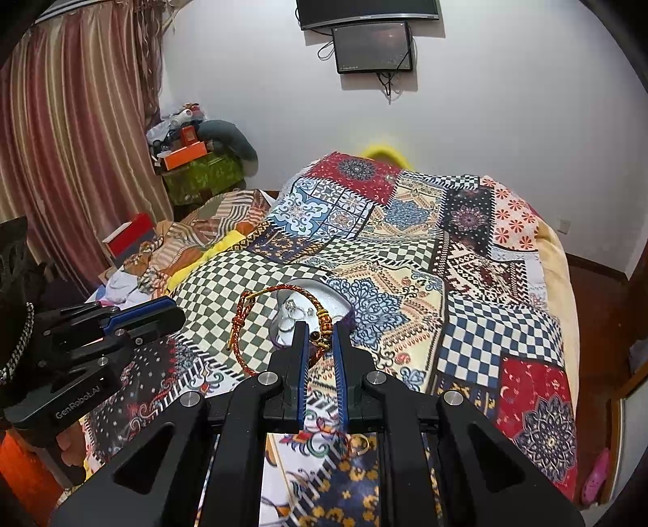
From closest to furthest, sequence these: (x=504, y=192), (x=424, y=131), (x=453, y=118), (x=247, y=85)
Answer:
1. (x=504, y=192)
2. (x=453, y=118)
3. (x=424, y=131)
4. (x=247, y=85)

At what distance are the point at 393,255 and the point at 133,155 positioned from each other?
6.192 feet

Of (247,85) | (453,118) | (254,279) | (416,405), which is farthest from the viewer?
(247,85)

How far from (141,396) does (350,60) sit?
1453 millimetres

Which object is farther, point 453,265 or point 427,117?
point 427,117

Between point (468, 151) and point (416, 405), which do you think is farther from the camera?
point (468, 151)

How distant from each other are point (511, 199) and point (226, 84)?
1.797 metres

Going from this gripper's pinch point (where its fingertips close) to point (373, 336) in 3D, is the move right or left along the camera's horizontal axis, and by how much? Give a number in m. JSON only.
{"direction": "right", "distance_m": 0.062}

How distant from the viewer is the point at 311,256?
1.444ft

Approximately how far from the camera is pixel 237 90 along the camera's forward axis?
1336 mm

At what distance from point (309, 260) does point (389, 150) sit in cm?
112.3

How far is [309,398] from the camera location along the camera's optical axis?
21.1cm

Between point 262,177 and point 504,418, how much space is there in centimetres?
187.9

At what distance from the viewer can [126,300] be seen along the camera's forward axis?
650mm

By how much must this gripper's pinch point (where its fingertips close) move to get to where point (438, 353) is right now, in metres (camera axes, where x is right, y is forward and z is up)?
(0.130, 0.105, -0.054)

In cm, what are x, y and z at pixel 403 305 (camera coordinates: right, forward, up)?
(11.3, 30.5, -4.8)

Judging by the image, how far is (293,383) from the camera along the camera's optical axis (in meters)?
0.078

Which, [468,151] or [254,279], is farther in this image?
[468,151]

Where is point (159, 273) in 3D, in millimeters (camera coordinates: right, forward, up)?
(-525, 724, -19)

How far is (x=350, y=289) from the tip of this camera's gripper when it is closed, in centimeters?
21.1

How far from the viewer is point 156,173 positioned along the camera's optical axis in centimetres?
145.1

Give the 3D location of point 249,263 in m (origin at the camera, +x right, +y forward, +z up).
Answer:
(-0.107, 0.395, 0.007)

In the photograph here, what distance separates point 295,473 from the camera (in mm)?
150

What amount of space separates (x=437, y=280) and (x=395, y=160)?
3.755 ft

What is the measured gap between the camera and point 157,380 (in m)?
0.247

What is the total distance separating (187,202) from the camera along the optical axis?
5.111 ft

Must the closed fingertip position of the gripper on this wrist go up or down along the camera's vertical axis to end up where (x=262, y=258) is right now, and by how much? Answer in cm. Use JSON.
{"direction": "up", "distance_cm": 5.3}
